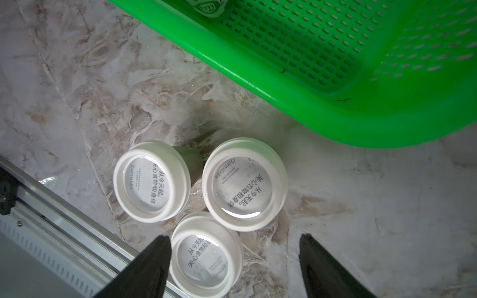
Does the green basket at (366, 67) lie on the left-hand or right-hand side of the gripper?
Right.
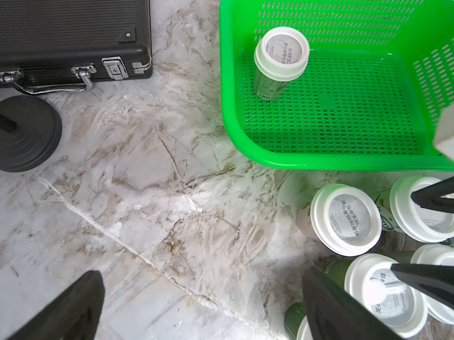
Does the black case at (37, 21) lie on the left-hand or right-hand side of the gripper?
Left.
